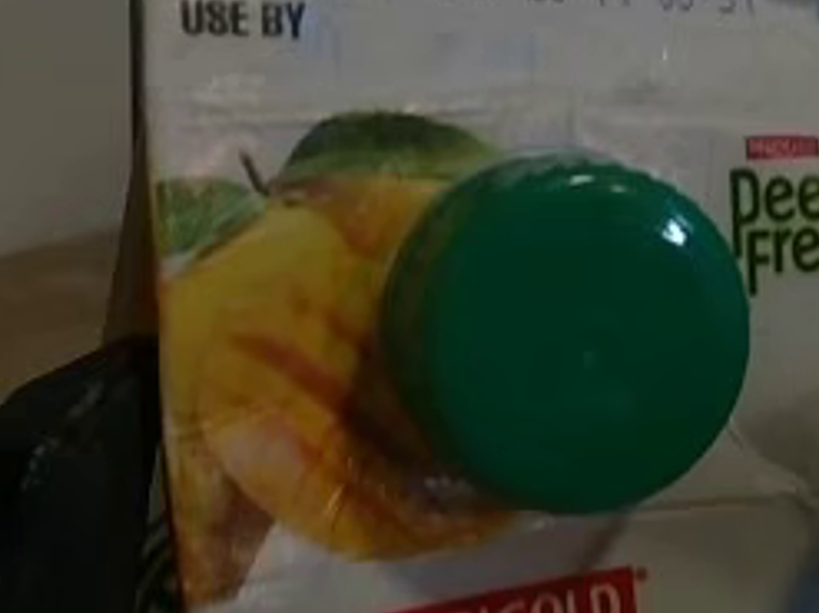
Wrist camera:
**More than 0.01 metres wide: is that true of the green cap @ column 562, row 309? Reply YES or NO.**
YES

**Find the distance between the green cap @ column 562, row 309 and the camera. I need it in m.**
0.094

